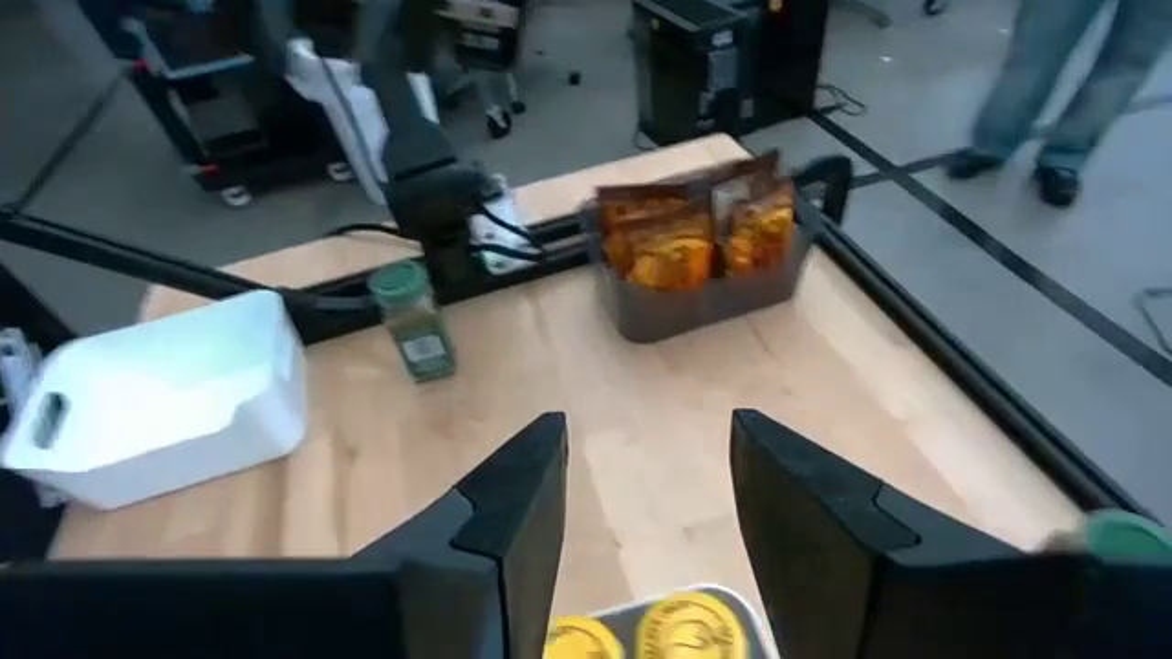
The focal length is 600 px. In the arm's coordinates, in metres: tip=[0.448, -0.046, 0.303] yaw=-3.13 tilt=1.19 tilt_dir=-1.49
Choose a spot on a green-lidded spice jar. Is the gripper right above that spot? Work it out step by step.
Green-lidded spice jar: at (400, 290)
Spot straight below the gripper: below the image
Gap right in the image ≈ -0.194 m
Gap up in the image ≈ 0.301 m
Image right, in the arm's axes = (cos(yaw), sin(yaw)) = (cos(-3.13), sin(-3.13)) = (-1.000, -0.012)
Image up, in the arm's axes = (-sin(yaw), cos(yaw)) = (0.012, -1.000)
Move = gap right × image right + gap up × image up = -0.194 × (-1.000, -0.012) + 0.301 × (0.012, -1.000) = (0.198, -0.299) m
New position = tip + move = (0.448, -0.046) + (0.198, -0.299) = (0.646, -0.345) m
Distance to move = √(0.198² + (-0.299)²) = 0.359 m
Lined up (within 0.02 m)? 0.359 ≥ 0.02, so no
